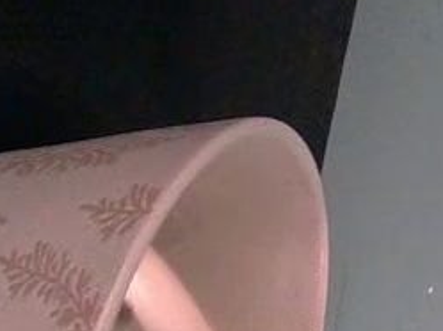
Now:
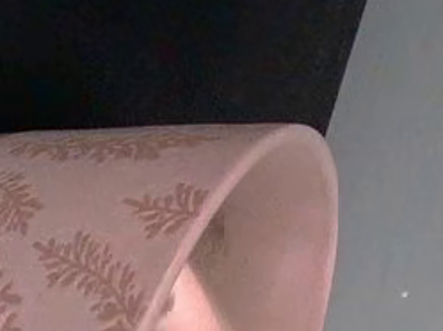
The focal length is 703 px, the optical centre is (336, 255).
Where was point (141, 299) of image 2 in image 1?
[96, 301]
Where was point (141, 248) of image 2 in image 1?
[97, 250]
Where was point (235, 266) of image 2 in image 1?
[229, 269]
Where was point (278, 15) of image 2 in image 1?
[263, 19]
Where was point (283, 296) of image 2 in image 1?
[280, 295]
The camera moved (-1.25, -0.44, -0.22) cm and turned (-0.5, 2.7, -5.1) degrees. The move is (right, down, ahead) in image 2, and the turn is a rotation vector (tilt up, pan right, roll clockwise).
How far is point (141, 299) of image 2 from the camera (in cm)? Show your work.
Match in image 1: (96, 301)
Lens distortion: small
Corrected for the turn = (96, 301) rotated by (0.5, -2.7, 5.1) degrees = (56, 272)
Parallax in x = 56 - 141 = -85 px
Pixels from centre = 56 - 336 = -280 px
Depth = (focal length · move right - pixels from centre · move ahead) / parallax = (703 · (-1.25) - (-280) · (-0.22)) / (-85) = (-878.75 - 61.6) / (-85) = -940.35 / (-85) = 11.1 cm
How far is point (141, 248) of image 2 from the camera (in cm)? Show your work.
Match in image 1: (97, 250)
Lens distortion: small
Corrected for the turn = (97, 250) rotated by (0.5, -2.7, 5.1) degrees = (61, 221)
Parallax in x = 61 - 141 = -80 px
Pixels from centre = 61 - 336 = -275 px
Depth = (focal length · move right - pixels from centre · move ahead) / parallax = (703 · (-1.25) - (-275) · (-0.22)) / (-80) = (-878.75 - 60.5) / (-80) = -939.25 / (-80) = 11.7 cm
